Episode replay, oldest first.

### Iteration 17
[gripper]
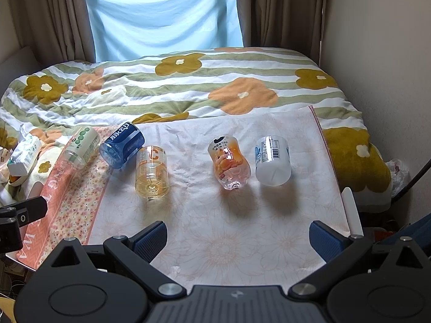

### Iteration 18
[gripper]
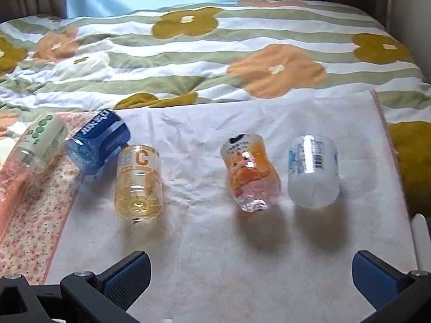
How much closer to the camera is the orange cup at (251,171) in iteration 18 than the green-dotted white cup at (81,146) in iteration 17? 56 millimetres
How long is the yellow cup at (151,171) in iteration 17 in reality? 96 millimetres
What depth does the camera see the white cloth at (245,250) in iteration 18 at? 359 millimetres
